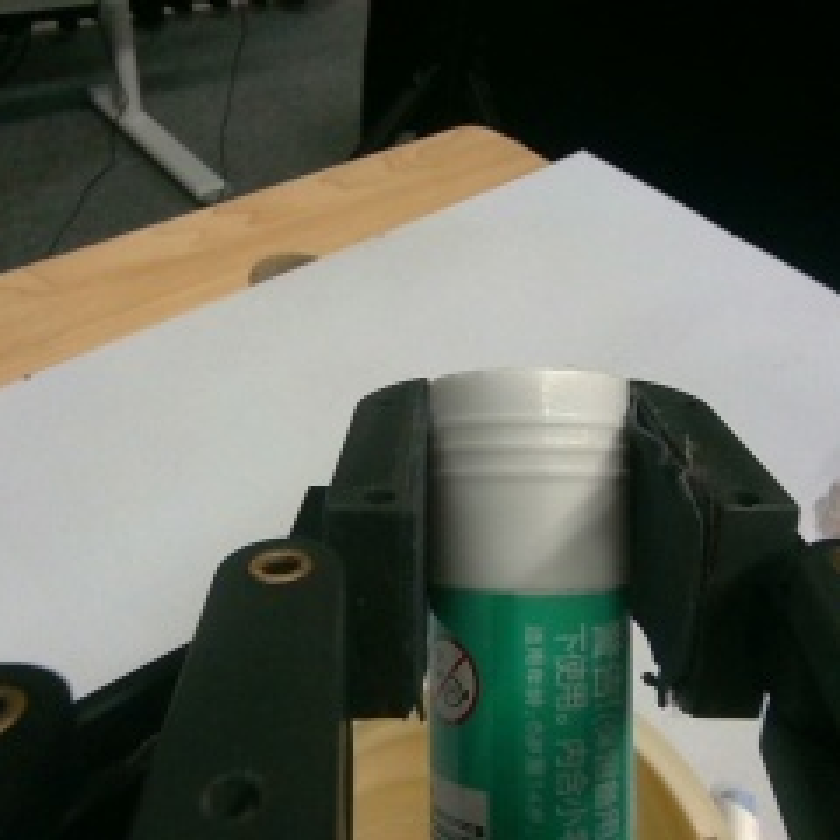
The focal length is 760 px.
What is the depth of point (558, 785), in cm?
8.5
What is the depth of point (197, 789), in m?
0.05
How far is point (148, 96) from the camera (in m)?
1.81
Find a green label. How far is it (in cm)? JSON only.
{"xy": [530, 656], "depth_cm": 8.7}
